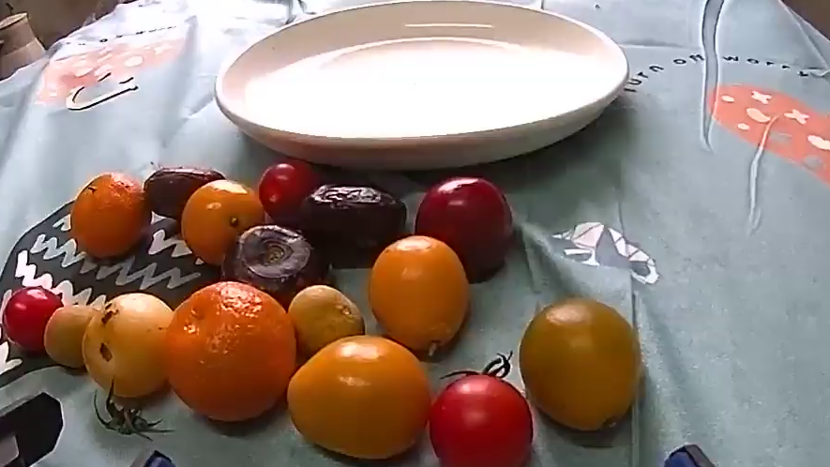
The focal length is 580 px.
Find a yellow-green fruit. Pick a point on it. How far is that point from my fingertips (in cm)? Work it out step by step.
Where the fingertips would meet: pixel (429, 448), depth ≈ 12.9 cm
Yellow-green fruit: pixel (580, 352), depth ≈ 16.1 cm
Forward = object depth − fingertip depth = 16.1 − 12.9 = 3.2 cm
Right of the fingertips ≈ 4.4 cm
Down from the fingertips ≈ -1.9 cm
Total distance = √(forward² + right² + down²) = √(3.2² + 4.4² + (-1.9)²) = 5.8 cm
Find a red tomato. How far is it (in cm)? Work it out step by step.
Pixel: (480, 429)
Edges: (429, 430), (532, 430)
Apparent span = 532 − 429 = 103 px
Actual span ≈ 2.9 cm
Distance from the camera = focal length × actual span ÷ apparent span = 580 × 2.9 ÷ 103 = 16.3 cm
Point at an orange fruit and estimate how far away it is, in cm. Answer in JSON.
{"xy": [231, 343], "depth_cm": 16.7}
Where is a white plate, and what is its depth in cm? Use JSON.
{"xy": [418, 82], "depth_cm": 36.6}
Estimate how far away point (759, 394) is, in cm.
16.7
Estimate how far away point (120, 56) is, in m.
0.46
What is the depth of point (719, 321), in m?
0.19
